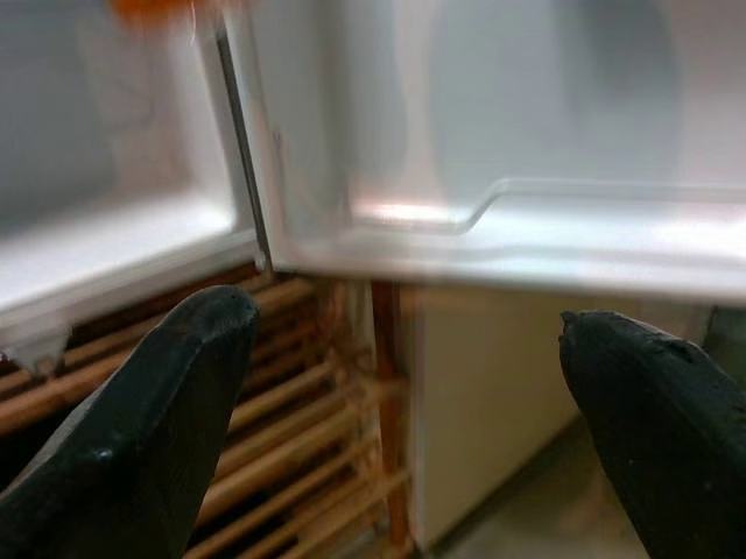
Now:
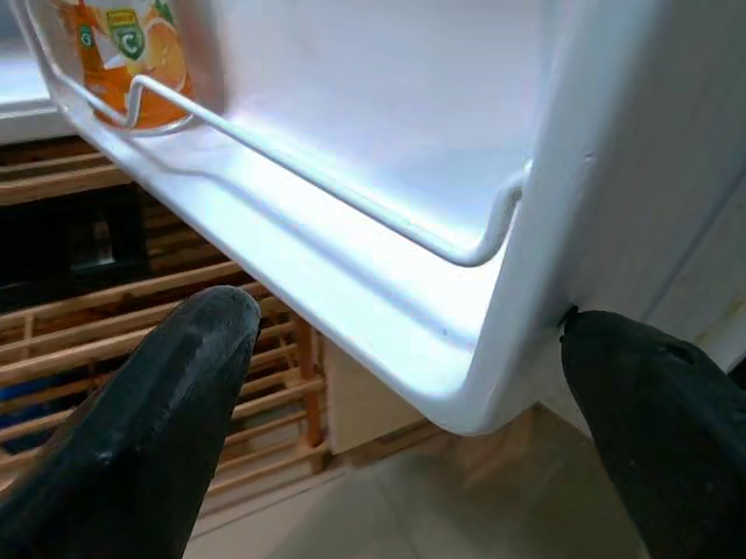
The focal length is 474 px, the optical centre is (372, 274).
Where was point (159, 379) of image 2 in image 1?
on the gripper
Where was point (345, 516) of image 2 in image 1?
out of view
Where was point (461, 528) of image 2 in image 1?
out of view
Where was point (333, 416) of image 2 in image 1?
[420, 506]
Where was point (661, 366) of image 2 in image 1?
on the gripper
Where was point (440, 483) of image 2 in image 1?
[524, 549]
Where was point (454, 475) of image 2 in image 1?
[534, 536]
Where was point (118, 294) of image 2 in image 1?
hidden
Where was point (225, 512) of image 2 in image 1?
out of view
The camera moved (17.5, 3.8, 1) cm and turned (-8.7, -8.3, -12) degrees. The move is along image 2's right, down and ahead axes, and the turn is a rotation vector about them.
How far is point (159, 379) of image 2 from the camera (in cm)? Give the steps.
In image 1: it moves with the camera, so can't triangulate
Depth ≈ 6.4 cm
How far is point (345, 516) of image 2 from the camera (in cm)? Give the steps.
In image 1: out of view, so can't triangulate
Depth ≈ 80.5 cm
